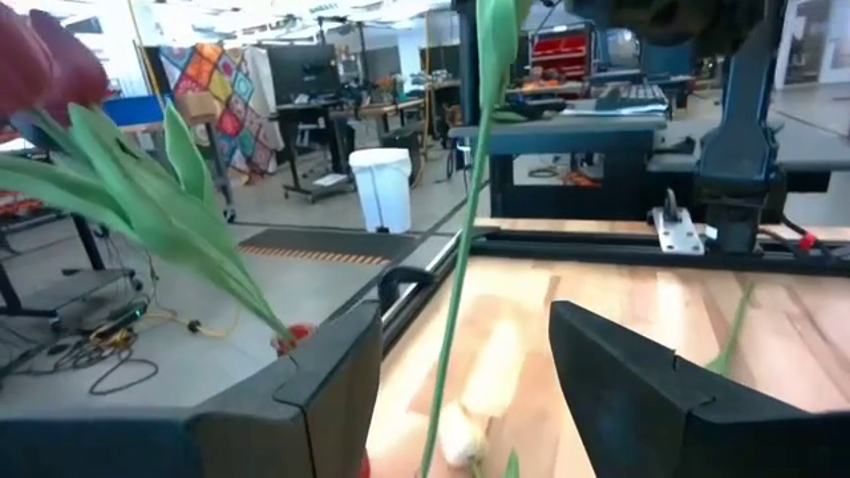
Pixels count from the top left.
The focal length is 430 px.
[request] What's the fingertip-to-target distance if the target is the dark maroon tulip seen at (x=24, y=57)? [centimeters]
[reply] ~17.3 centimeters.
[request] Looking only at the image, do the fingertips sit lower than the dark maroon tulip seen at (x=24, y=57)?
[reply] Yes.
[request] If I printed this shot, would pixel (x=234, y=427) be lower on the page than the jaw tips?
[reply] Yes.
